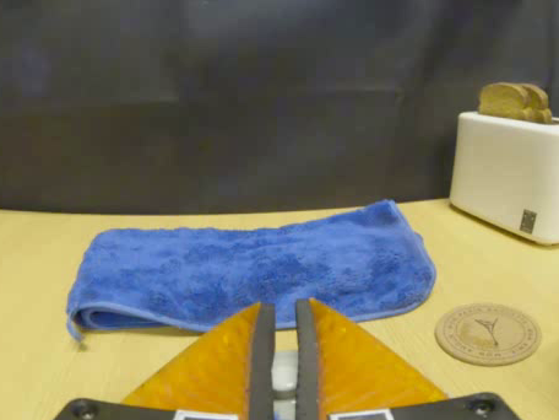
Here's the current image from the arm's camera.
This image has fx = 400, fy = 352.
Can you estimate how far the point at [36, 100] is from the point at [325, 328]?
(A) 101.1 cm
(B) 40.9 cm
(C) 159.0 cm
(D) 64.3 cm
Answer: (D)
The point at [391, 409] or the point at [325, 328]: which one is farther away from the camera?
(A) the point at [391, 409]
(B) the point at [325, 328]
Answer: (B)
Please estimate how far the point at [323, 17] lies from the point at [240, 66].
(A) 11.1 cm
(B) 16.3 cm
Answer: (B)
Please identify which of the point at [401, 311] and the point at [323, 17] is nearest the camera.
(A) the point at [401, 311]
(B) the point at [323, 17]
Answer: (A)
